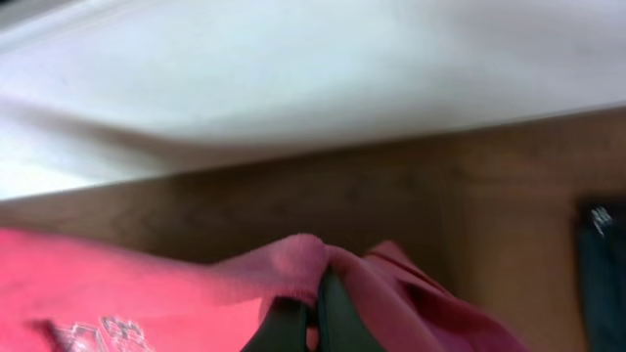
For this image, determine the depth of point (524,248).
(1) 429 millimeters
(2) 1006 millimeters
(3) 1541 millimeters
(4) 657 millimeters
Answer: 1
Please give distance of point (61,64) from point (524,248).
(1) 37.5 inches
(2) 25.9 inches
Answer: 2
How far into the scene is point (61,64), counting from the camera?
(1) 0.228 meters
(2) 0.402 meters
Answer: 2
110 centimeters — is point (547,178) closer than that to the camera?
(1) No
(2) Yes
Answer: 2
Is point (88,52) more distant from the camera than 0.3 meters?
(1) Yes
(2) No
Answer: 1
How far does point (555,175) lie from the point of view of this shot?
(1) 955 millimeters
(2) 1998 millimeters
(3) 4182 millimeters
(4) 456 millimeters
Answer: 4
